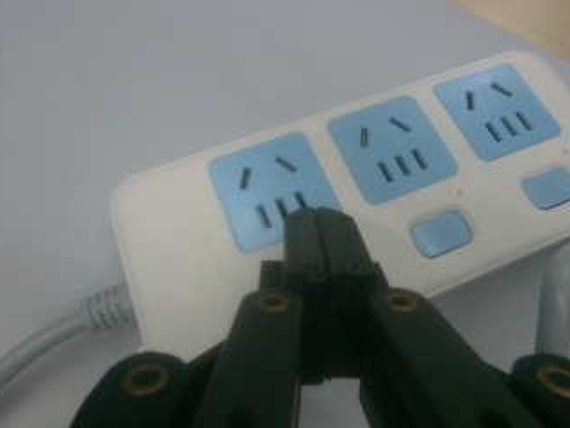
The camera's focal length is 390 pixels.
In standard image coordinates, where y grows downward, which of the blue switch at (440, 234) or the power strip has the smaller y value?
The power strip.
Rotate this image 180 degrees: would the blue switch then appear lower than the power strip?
No.
